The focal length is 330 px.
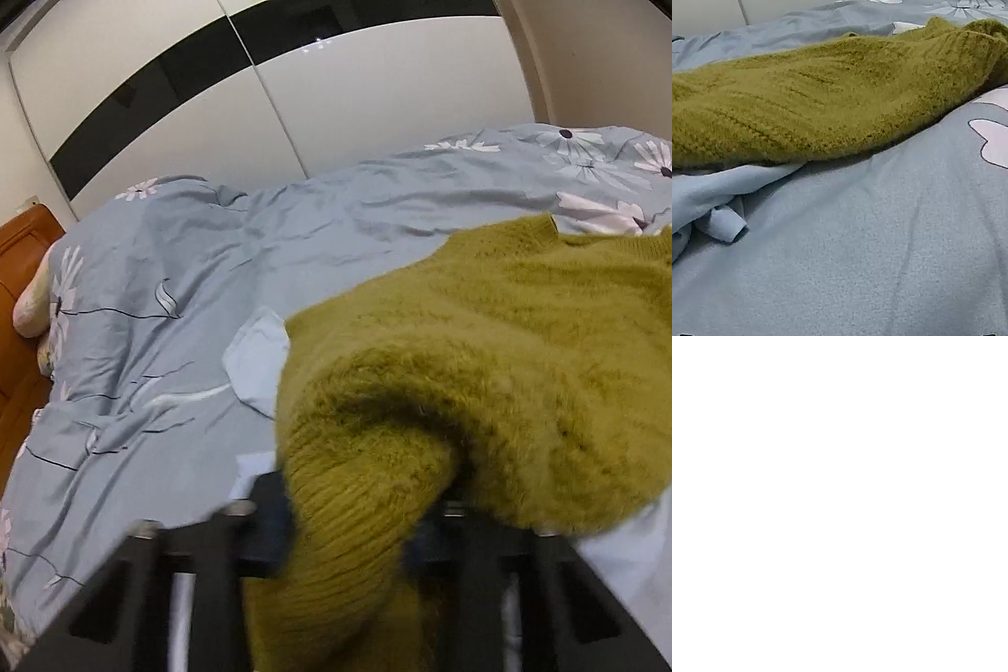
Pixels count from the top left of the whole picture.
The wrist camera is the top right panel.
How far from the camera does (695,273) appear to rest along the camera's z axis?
0.142 m

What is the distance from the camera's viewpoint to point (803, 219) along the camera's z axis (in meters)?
0.150

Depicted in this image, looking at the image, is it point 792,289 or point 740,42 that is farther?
point 740,42

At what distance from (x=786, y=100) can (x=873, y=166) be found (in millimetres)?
75

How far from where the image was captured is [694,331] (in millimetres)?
112

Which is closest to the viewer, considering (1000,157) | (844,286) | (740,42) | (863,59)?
(844,286)

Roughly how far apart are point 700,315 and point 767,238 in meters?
0.048

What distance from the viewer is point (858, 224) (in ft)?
0.443

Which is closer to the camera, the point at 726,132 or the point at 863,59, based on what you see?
the point at 726,132

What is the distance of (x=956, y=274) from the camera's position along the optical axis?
0.106 m

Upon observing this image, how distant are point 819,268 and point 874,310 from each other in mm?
29

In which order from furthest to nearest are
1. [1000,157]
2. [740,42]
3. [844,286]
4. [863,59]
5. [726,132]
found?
[740,42], [863,59], [726,132], [1000,157], [844,286]

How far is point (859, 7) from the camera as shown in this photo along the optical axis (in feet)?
2.219

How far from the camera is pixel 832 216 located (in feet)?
0.474

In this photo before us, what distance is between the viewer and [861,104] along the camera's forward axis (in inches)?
8.19

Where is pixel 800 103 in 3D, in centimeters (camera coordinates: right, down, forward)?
(-2.5, -4.3, 20.6)

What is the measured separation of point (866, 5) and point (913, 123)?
22.97 inches

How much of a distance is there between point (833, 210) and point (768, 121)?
0.239 ft

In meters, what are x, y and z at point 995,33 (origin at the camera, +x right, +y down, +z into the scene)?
(0.106, -0.100, 0.195)

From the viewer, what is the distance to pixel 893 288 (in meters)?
0.108

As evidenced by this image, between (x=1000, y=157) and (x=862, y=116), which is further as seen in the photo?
(x=862, y=116)

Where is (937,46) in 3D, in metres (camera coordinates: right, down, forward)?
(0.067, -0.090, 0.213)

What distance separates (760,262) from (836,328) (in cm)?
4.9
